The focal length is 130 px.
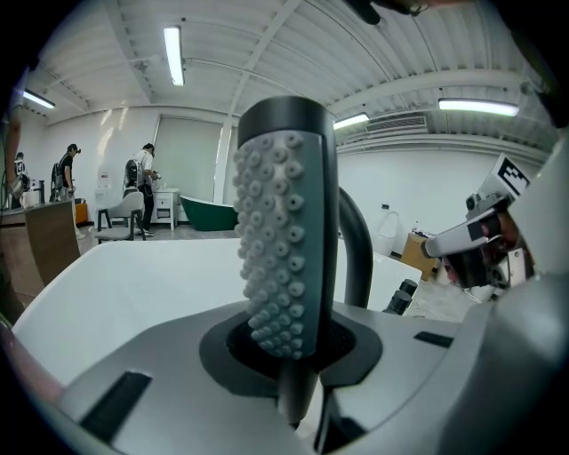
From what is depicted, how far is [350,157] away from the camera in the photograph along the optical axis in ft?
11.38

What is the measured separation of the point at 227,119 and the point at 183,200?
7.151 feet

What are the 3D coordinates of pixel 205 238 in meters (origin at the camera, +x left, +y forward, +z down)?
(1.401, 2.076, 0.136)

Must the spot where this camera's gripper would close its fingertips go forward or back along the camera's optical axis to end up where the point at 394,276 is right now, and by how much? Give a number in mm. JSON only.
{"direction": "forward", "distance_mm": 388}

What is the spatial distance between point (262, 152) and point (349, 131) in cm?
401.5

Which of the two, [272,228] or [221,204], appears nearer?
[272,228]

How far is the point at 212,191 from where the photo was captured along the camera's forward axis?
9.479 feet

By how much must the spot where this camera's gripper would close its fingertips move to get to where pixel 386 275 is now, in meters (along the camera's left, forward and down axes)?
(-0.426, 0.393, 0.148)

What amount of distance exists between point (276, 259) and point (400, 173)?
3.74 m

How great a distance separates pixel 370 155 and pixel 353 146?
1.759ft

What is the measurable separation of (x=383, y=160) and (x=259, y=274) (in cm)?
397.5

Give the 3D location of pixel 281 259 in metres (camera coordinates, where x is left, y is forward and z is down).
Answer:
(0.003, 0.062, 0.014)

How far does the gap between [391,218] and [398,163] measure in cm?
132.5

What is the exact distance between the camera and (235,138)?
2823 millimetres

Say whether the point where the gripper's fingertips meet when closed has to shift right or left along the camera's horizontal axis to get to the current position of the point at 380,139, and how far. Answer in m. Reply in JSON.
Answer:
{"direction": "right", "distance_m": 2.033}

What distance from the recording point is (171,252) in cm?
47.8

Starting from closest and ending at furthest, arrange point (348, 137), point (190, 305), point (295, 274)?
point (295, 274), point (190, 305), point (348, 137)

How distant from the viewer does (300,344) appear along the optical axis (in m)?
0.06

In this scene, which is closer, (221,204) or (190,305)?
(190,305)

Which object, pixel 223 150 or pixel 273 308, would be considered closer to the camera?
pixel 273 308

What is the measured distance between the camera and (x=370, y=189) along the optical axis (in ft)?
10.14

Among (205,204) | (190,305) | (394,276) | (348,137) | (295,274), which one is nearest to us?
(295,274)

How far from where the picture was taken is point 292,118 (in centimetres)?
5.4

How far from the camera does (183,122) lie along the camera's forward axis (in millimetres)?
2089

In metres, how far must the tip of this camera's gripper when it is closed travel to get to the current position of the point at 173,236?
2.62

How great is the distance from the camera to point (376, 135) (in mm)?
2304

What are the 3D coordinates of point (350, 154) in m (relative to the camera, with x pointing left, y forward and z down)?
(-1.839, 3.448, -2.260)
